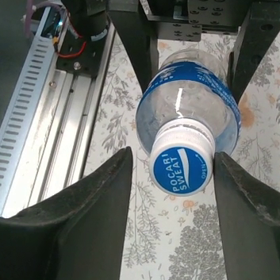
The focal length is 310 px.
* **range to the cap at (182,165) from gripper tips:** 1 cm
